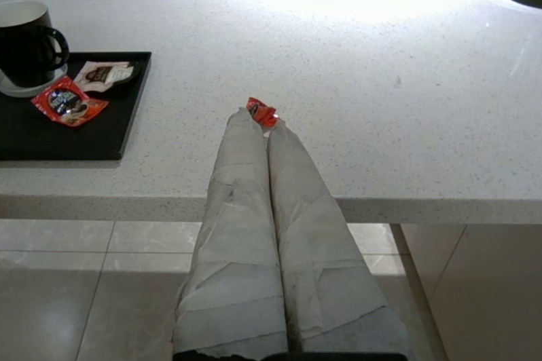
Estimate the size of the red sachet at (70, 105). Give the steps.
Real size ≈ 7.3 cm
Endpoints: (45, 89), (92, 118)
Apparent size = √((92 - 45)² + (118 - 89)²) = 55 px
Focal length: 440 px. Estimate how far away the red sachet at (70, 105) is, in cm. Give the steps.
Depth = focal length × real size / apparent size = 440 × 7.3 / 55 = 58.4 cm
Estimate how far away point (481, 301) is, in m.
1.001
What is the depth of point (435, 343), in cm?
122.8
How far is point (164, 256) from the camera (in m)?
1.446
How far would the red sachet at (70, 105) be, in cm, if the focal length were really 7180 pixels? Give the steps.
Depth = focal length × real size / apparent size = 7180 × 7.3 / 55 = 953.0 cm
